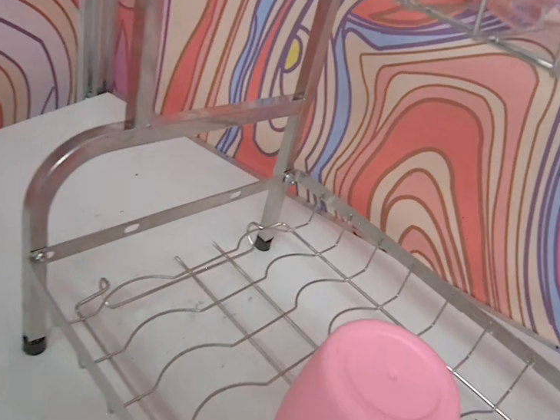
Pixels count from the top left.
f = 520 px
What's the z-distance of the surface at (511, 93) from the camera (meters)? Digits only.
0.491
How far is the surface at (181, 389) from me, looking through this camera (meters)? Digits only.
0.361
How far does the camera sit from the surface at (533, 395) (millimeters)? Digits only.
455
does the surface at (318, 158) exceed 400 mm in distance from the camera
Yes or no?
Yes
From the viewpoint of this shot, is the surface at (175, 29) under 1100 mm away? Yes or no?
Yes
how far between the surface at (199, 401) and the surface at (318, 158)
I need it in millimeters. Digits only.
325
